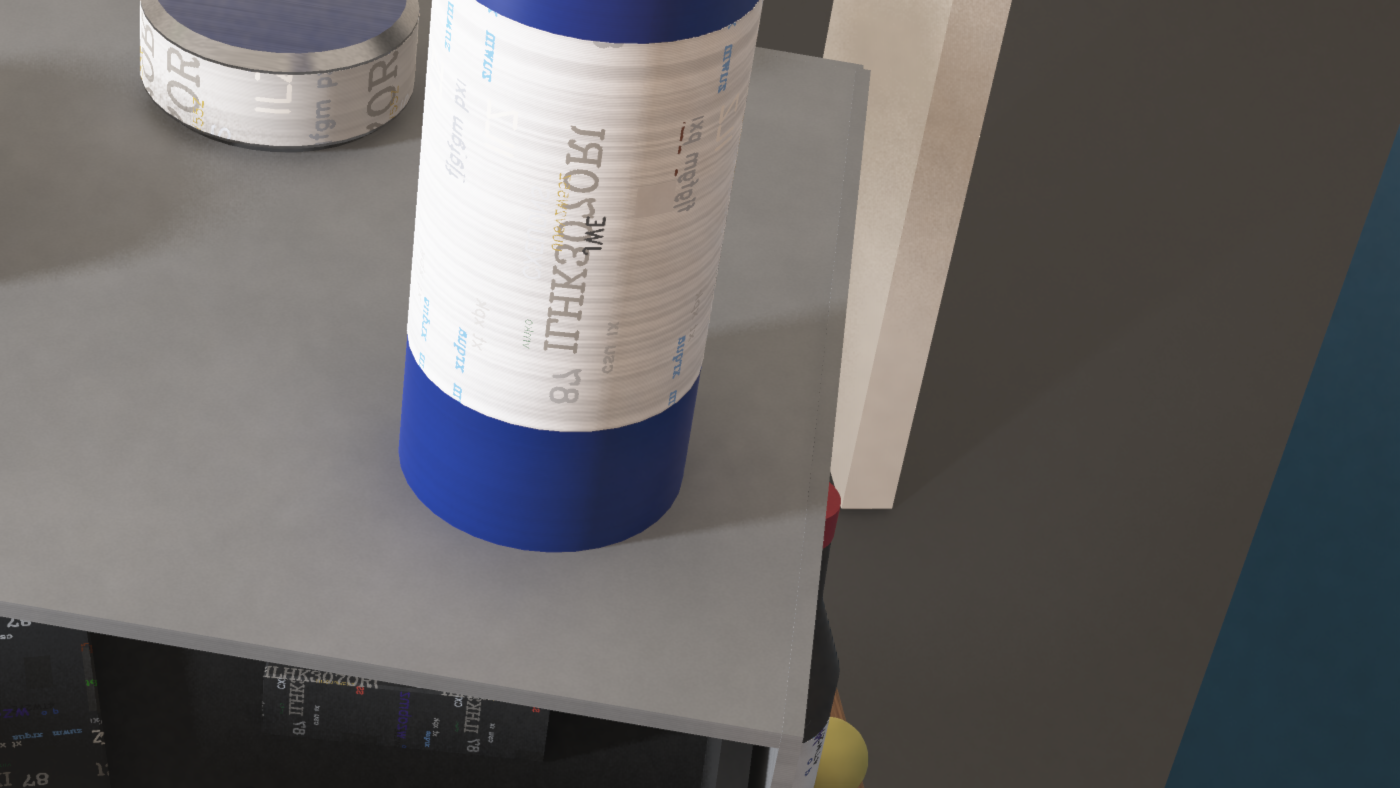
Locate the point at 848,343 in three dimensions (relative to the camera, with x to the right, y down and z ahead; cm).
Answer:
(14.6, -5.0, 249.9)

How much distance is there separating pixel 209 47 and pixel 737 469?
0.688ft

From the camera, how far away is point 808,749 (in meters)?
1.091

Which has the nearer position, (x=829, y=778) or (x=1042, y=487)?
(x=829, y=778)

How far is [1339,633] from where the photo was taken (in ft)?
4.172

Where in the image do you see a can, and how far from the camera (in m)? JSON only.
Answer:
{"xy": [280, 68], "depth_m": 0.751}

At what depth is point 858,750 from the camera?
1.199 m

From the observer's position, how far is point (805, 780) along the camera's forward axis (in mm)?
1106

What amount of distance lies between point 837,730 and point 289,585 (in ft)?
1.998

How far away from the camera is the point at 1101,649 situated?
2415 millimetres

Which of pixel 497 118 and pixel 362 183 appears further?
pixel 362 183

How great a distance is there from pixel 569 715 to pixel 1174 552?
5.940 feet

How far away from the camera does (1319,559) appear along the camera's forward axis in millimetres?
1294

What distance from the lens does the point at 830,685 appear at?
107.7 centimetres

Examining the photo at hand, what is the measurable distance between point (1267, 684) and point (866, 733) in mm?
955

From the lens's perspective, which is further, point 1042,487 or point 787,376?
point 1042,487

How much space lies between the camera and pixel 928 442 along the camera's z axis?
2.630 metres

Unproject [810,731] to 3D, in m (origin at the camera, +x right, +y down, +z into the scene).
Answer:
(0.047, 0.144, 1.083)
